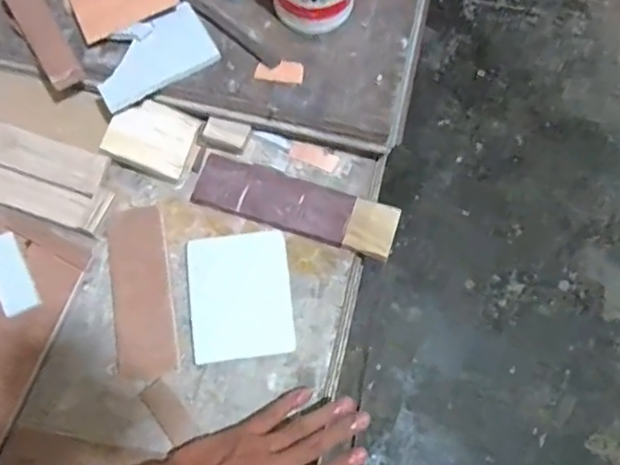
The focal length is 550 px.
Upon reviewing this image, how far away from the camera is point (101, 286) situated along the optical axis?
52.8 cm

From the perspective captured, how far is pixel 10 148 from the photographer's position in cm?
56.7

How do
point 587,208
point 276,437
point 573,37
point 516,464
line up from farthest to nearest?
point 573,37 > point 587,208 > point 516,464 > point 276,437

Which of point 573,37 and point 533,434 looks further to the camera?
point 573,37

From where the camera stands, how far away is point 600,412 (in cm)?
126.8

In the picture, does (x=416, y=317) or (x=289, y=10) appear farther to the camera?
(x=416, y=317)

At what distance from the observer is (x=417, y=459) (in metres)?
1.246

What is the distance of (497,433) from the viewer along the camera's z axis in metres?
1.264

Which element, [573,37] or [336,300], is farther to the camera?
[573,37]

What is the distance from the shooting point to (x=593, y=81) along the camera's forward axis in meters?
1.530

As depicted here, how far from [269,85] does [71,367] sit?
323 mm

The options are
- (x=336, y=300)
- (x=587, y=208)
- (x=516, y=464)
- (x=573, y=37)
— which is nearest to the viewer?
(x=336, y=300)

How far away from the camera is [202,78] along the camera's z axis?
1.781 feet

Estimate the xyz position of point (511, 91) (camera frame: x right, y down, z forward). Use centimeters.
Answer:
(55.1, -38.4, 152.1)

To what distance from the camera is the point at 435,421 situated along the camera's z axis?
1268 millimetres

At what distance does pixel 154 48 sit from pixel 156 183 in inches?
5.25

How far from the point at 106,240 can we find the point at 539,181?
4.004 ft

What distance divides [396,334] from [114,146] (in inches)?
36.64

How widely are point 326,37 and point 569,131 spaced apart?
1.146m

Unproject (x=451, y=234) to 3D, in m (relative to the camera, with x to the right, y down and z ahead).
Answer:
(0.360, 0.006, 1.410)

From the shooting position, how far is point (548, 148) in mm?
1471

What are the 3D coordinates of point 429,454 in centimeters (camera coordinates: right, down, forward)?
(27.0, 50.1, 124.9)

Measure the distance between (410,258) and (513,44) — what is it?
70.1cm
